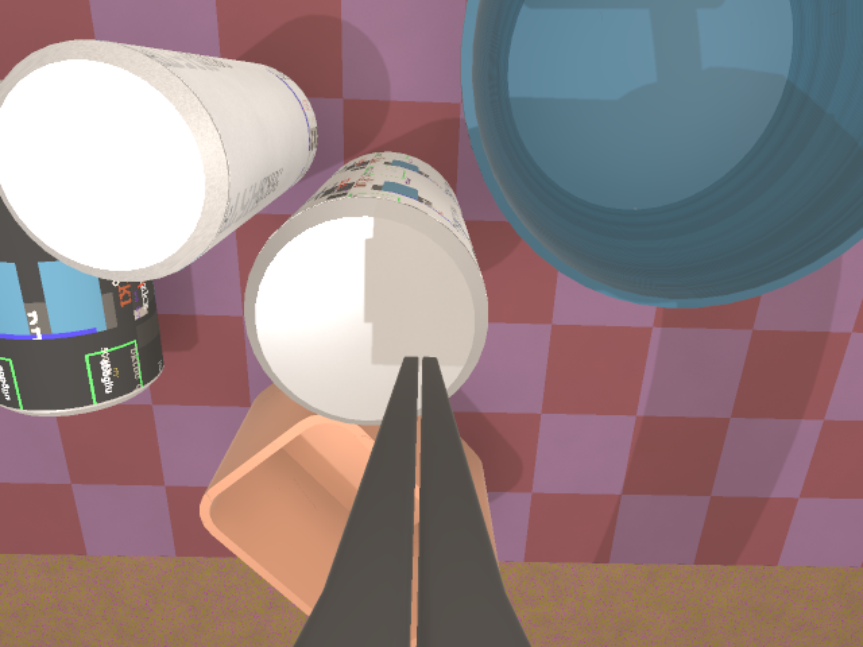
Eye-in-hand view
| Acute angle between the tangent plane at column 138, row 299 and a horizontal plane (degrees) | 79 |
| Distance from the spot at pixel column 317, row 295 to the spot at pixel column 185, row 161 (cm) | 4.4 |
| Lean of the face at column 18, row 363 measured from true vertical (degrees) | 85 |
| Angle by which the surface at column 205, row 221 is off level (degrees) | 44 |
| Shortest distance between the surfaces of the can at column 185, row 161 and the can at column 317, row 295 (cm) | 0.9 |
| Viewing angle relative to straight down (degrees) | 22 |
